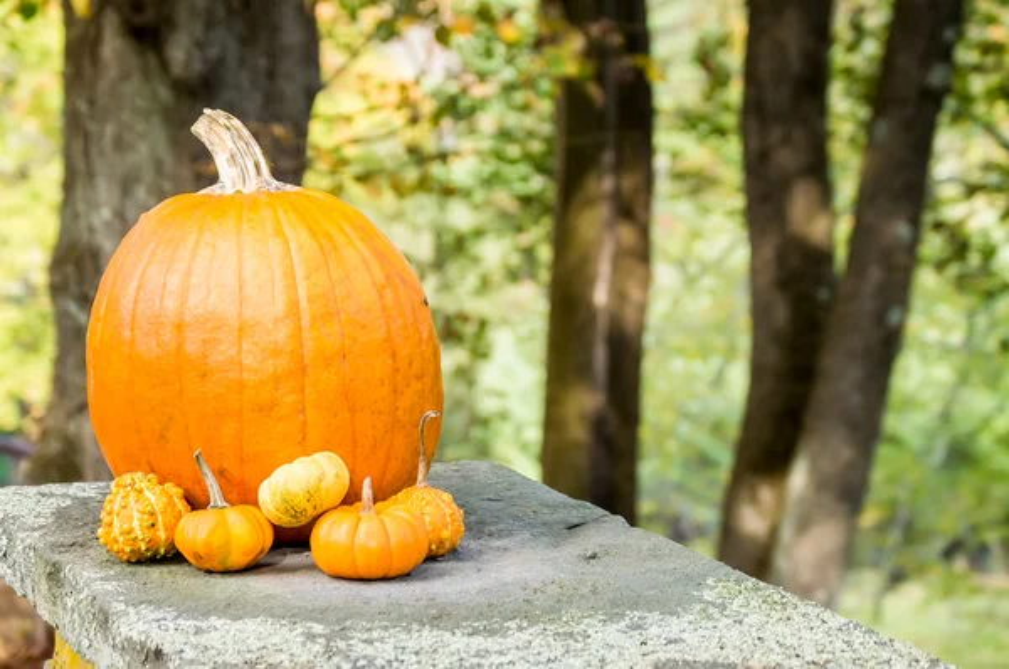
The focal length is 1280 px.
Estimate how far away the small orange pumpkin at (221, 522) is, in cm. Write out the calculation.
Edge pixels: (193, 456), (273, 537)
Actual span: about 19.6 cm
Apparent span = sqrt((273 - 193)^2 + (537 - 456)^2) = 114 px
Depth = focal length * actual span / apparent span = 1280 * 19.6 / 114 = 220.1 cm
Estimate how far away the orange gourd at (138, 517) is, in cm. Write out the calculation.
Edge pixels: (100, 511), (191, 511)
Actual span: about 15.8 cm
Apparent span = 191 - 100 = 91 px
Depth = focal length * actual span / apparent span = 1280 * 15.8 / 91 = 222.2 cm
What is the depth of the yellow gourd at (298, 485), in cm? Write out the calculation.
Edge pixels: (262, 513), (345, 464)
Actual span: about 16.9 cm
Apparent span = sqrt((345 - 262)^2 + (513 - 464)^2) = 96 px
Depth = focal length * actual span / apparent span = 1280 * 16.9 / 96 = 225.3 cm
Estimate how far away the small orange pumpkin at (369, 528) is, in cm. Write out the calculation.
Edge pixels: (310, 537), (428, 537)
Actual span: about 20.0 cm
Apparent span = 428 - 310 = 118 px
Depth = focal length * actual span / apparent span = 1280 * 20.0 / 118 = 216.9 cm
